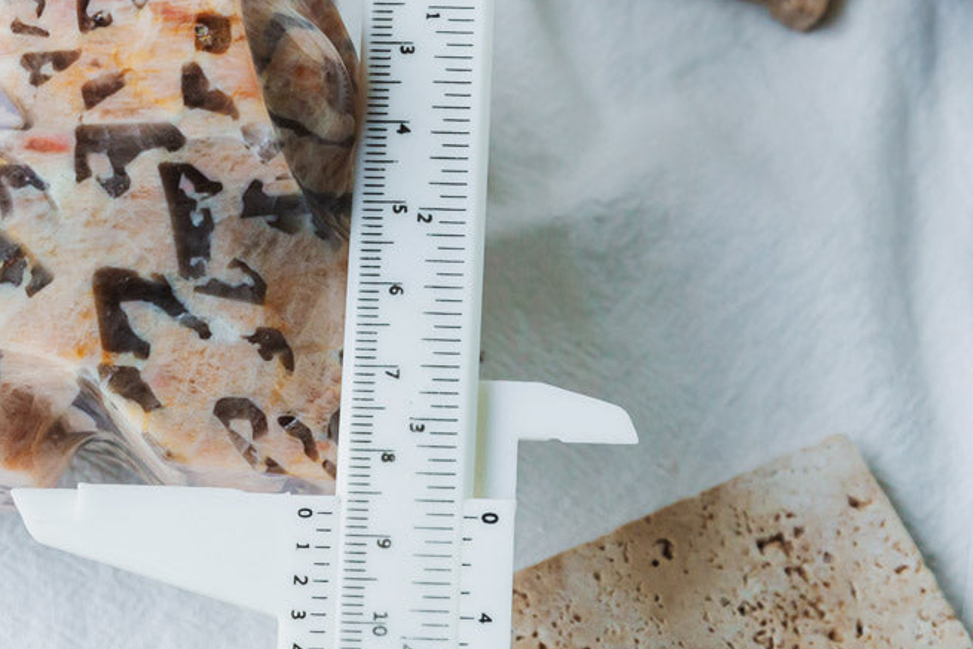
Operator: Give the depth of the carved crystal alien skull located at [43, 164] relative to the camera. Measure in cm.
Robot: Around 31.3 cm
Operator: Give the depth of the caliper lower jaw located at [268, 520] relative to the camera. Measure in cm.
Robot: Around 32.2 cm
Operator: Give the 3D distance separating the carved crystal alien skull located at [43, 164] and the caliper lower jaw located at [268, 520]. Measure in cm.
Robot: Around 5.2 cm
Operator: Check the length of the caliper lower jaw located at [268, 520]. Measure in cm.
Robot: Around 7.3 cm
